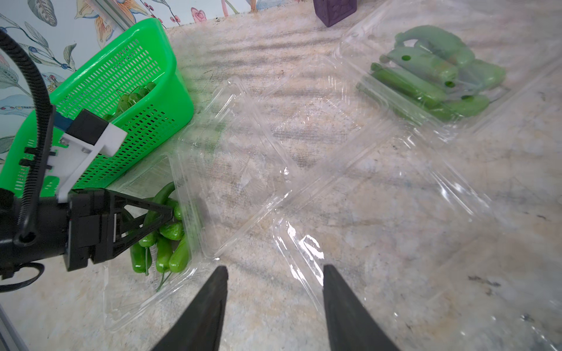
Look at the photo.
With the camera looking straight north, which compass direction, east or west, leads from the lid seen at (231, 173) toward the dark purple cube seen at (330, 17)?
East
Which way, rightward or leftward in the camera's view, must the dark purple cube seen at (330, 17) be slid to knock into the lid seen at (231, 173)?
Leftward
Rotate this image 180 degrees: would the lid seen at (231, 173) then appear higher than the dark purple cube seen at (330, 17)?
Yes
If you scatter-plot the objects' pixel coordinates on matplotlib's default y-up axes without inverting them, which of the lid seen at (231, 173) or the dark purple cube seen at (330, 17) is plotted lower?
The dark purple cube
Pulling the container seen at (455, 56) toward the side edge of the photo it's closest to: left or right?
Right
